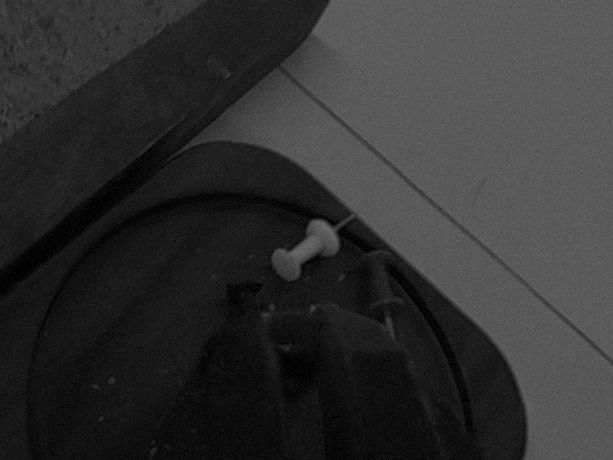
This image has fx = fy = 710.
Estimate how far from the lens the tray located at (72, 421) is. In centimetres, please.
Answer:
10.8 centimeters
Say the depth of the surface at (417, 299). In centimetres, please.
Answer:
14.9 centimeters
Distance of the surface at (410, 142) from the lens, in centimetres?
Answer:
18.5 centimeters
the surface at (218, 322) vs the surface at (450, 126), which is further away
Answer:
the surface at (450, 126)
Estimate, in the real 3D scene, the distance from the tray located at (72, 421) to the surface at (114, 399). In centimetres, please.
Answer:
0.8 centimeters
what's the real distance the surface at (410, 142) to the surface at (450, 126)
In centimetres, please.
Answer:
1.6 centimeters
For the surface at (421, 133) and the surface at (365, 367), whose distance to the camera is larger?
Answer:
the surface at (421, 133)
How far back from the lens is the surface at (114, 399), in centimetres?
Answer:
11.3 centimeters
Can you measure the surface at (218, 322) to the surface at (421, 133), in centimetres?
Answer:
8.6 centimeters
